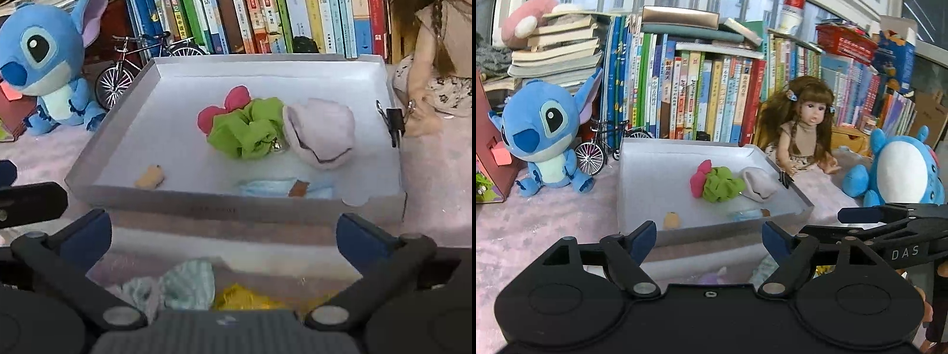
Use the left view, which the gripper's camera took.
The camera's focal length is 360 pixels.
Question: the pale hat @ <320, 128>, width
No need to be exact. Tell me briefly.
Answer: Approximately 6 cm.

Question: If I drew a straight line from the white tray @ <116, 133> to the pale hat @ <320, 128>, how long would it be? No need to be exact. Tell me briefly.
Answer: Estimated: 23 cm.

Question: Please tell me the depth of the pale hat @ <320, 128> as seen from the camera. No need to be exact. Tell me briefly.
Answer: 29 cm, roughly.

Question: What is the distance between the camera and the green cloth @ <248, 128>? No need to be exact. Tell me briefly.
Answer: About 31 cm from the camera.

